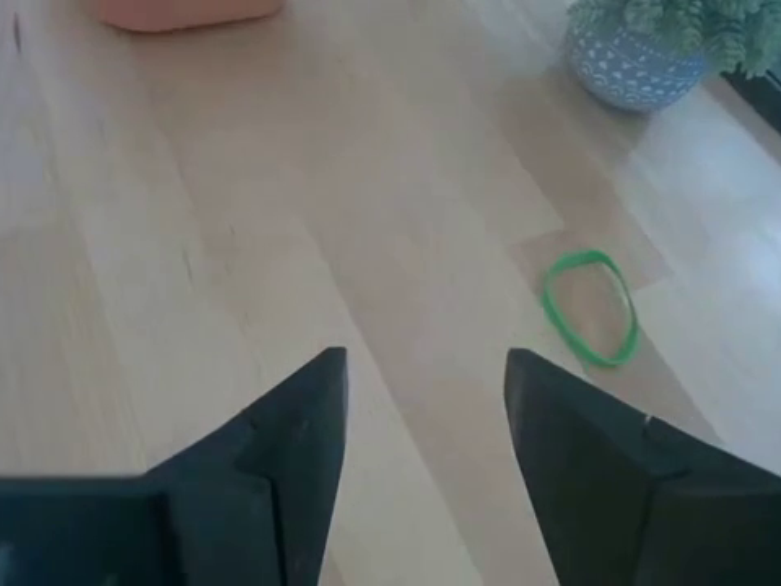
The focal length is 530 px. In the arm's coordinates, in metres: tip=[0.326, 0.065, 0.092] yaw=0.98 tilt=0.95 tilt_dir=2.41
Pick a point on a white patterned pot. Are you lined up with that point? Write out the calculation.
White patterned pot: at (638, 78)
Spot straight below the gripper: (354, 497)
Gap right in the picture ≈ 0.164 m
Gap up in the picture ≈ 0.246 m
Picture right, in the arm's axes = (cos(yaw), sin(yaw)) = (cos(0.98), sin(0.98)) = (0.557, 0.830)
Picture up, in the arm's axes = (-sin(yaw), cos(yaw)) = (-0.830, 0.557)
Move = gap right × picture right + gap up × picture up = 0.164 × (0.557, 0.830) + 0.246 × (-0.830, 0.557) = (-0.113, 0.273) m
Target = tip + move = (0.326, 0.065) + (-0.113, 0.273) = (0.213, 0.338) m
Distance to move = √((-0.113)² + 0.273²) = 0.295 m
Lined up (within 0.02 m)? 0.295 ≥ 0.02, so no
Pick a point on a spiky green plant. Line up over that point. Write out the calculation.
Spiky green plant: at (741, 31)
Spot straight below the gripper: (354, 497)
Gap right in the picture ≈ 0.186 m
Gap up in the picture ≈ 0.225 m
Picture right, in the arm's axes = (cos(yaw), sin(yaw)) = (cos(0.98), sin(0.98)) = (0.557, 0.830)
Picture up, in the arm's axes = (-sin(yaw), cos(yaw)) = (-0.830, 0.557)
Move = gap right × picture right + gap up × picture up = 0.186 × (0.557, 0.830) + 0.225 × (-0.830, 0.557) = (-0.083, 0.280) m
Target = tip + move = (0.326, 0.065) + (-0.083, 0.280) = (0.243, 0.345) m
Distance to move = √((-0.083)² + 0.280²) = 0.292 m
Already lined up (within 0.02 m)? 0.292 ≥ 0.02, so no
